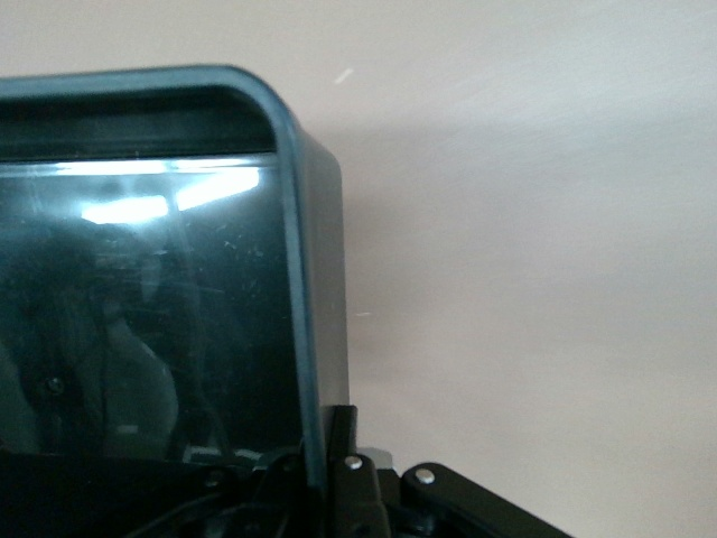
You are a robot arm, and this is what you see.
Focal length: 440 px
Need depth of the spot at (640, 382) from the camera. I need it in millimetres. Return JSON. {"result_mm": 265}
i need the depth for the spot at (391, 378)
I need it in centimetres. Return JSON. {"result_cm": 27.7}
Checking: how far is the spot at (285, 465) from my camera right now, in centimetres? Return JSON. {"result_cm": 11.6}
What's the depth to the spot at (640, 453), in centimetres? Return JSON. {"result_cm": 27.6}
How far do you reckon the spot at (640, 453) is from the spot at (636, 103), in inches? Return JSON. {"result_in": 8.4}
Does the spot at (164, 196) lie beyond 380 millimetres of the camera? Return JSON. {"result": false}
